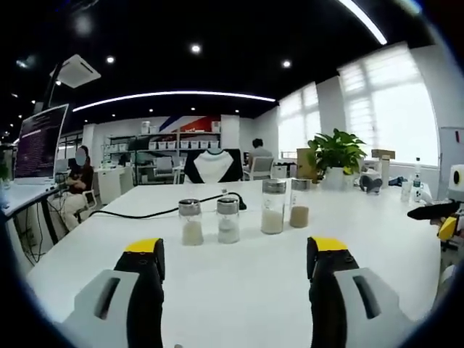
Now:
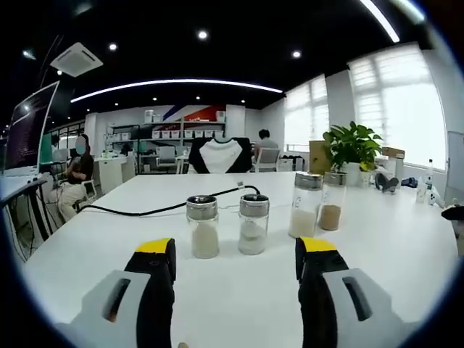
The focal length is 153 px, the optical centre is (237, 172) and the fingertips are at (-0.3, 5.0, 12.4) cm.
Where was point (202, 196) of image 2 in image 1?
[192, 200]
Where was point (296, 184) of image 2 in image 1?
[263, 190]
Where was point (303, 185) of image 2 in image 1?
[268, 191]
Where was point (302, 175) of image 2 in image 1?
[268, 182]
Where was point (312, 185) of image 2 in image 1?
[275, 190]
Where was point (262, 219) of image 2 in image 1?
[233, 216]
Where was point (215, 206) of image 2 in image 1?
[198, 206]
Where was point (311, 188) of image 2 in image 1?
[275, 192]
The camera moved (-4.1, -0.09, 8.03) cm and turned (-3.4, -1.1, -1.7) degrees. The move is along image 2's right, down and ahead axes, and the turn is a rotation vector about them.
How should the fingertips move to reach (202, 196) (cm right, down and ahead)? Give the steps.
In image 1: (192, 200)
Lens distortion: too large to triangulate
Estimated depth ≈ 22.0 cm
Right of the camera = (x - centre x) * depth / focal length = (202 - 237) * 22.0 / 153 = -5.0 cm
Down from the camera = (y - centre y) * depth / focal length = (196 - 172) * 22.0 / 153 = 3.5 cm
From the fingertips = (right, down, depth) - fingertips = (-5.0, 3.5, 22.0) - (-0.3, 5.0, 12.4) = (-4.7, -1.5, 9.6) cm
Between the fingers? no
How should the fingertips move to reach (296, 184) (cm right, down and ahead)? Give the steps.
In image 1: (263, 190)
Lens distortion: too large to triangulate
Estimated depth ≈ 25.2 cm
Right of the camera ≈ 10.5 cm
Down from the camera ≈ 2.0 cm
From the fingertips = (right, down, depth) - fingertips = (10.5, 2.0, 25.2) - (-0.3, 5.0, 12.4) = (10.8, -3.0, 12.8) cm
Between the fingers? no
